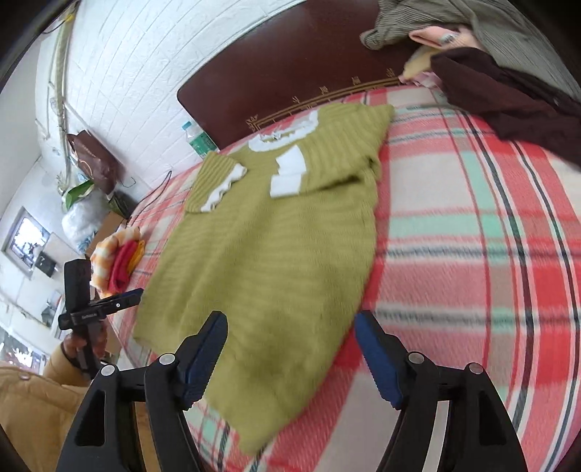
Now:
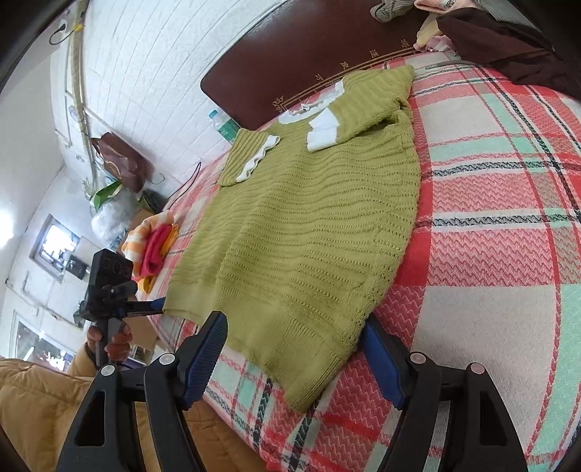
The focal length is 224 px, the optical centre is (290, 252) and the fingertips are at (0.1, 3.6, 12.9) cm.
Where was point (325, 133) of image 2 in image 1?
[289, 180]
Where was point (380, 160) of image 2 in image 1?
[337, 229]
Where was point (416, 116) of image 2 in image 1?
[385, 172]
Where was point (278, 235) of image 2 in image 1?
[237, 287]
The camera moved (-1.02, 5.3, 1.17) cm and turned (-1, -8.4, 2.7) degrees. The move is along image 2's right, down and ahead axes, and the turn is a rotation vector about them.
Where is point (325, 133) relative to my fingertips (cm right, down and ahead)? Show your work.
Same point in image 1: (289, 180)
Lens distortion: too large to triangulate
Depth by eye ≈ 24.2 cm
Right of the camera ≈ 4.3 cm
Down from the camera ≈ -14.5 cm
Offset = (right, down, depth) − fingertips = (4.3, -14.5, 24.2) − (0.1, 3.6, 12.9) = (4.2, -18.1, 11.3) cm
Between the fingers? no
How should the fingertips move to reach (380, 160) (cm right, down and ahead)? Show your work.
Same point in image 1: (337, 229)
Lens distortion: too large to triangulate
Depth by eye ≈ 17.3 cm
Right of the camera ≈ 7.8 cm
Down from the camera ≈ -8.0 cm
Offset = (right, down, depth) − fingertips = (7.8, -8.0, 17.3) − (0.1, 3.6, 12.9) = (7.7, -11.6, 4.4) cm
Between the fingers? no
